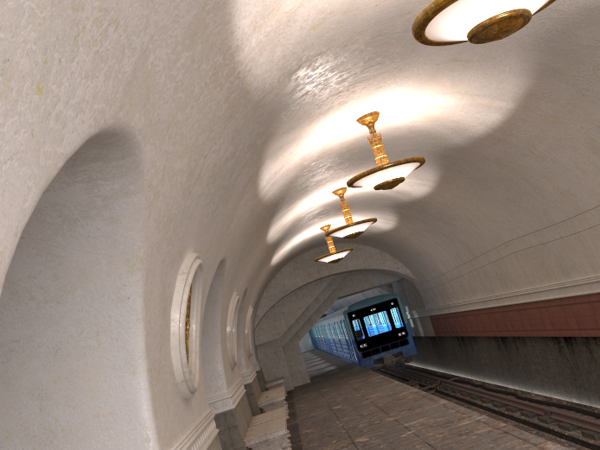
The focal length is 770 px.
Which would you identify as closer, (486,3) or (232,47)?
(486,3)

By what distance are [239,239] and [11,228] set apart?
25.9 ft

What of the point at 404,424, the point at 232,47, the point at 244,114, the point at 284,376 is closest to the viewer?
the point at 232,47

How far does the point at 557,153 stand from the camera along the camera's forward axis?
9.78m

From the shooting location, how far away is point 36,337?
15.6ft

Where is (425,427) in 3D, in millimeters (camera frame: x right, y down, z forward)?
(1698, 2727, 10291)

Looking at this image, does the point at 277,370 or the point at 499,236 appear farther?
the point at 277,370

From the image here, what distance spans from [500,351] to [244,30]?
48.2 feet

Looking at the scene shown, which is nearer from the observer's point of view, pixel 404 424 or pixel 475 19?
pixel 475 19

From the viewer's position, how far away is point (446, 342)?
23.4m

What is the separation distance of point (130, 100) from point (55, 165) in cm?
80

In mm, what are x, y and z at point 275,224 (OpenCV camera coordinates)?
(-426, -16, 13407)

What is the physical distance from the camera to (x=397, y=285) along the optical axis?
28725 mm

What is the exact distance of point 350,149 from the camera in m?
11.1

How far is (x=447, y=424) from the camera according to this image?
998 centimetres

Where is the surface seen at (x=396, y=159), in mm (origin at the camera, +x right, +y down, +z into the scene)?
(1569, -1068, 12403)

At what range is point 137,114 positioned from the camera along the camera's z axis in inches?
143

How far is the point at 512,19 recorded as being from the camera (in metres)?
4.44

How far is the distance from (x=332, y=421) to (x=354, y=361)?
15082mm

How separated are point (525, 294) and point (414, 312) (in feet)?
40.2

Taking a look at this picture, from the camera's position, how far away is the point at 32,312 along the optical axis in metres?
4.65

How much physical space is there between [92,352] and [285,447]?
7.70 meters

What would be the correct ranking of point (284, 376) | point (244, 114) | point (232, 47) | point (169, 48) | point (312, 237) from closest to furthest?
point (169, 48) < point (232, 47) < point (244, 114) < point (312, 237) < point (284, 376)
